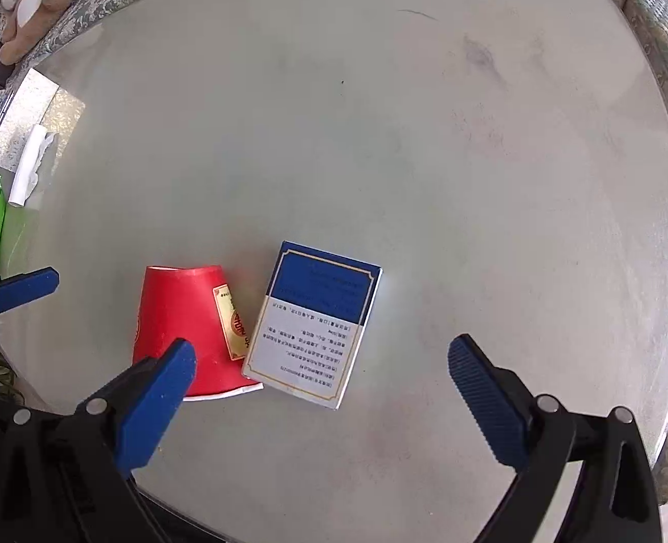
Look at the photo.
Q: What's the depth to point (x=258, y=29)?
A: about 23.6cm
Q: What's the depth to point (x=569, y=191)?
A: about 16.9cm
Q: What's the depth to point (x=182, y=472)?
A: about 20.5cm
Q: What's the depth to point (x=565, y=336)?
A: about 16.2cm
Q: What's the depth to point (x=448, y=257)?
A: about 18.4cm
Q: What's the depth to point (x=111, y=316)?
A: about 23.3cm
